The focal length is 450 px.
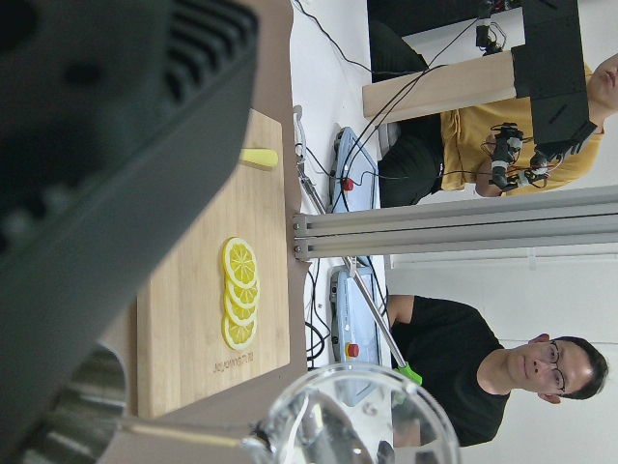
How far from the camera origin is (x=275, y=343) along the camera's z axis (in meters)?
0.57

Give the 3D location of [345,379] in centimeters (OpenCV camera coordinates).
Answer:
(1.9, 8.0, 23.9)

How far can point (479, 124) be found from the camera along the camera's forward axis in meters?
1.55

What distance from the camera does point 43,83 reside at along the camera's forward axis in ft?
0.18

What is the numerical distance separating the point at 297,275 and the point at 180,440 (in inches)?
10.82

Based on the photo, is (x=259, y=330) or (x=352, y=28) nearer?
(x=259, y=330)

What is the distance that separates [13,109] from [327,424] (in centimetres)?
18.3

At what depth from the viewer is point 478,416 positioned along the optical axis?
1.41 meters

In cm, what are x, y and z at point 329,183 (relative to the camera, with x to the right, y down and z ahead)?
(4.5, -10.8, 101.7)

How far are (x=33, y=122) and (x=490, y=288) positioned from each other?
250.7 centimetres

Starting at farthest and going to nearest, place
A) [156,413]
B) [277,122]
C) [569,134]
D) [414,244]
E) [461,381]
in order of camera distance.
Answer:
[461,381] → [569,134] → [277,122] → [414,244] → [156,413]

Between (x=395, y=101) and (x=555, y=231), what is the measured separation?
81.7 cm

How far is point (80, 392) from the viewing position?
14.7 centimetres

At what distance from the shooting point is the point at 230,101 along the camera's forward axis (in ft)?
0.21

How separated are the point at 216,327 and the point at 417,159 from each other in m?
1.20

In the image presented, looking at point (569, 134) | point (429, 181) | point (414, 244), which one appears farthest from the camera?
point (429, 181)

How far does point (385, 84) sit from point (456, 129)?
0.45 meters

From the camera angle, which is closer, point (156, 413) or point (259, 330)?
point (156, 413)

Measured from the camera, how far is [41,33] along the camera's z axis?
0.06 m

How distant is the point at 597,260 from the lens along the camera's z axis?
2.11 meters

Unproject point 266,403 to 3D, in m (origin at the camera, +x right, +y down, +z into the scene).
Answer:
(-0.055, 0.221, 0.572)

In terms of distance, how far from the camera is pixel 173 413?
431mm
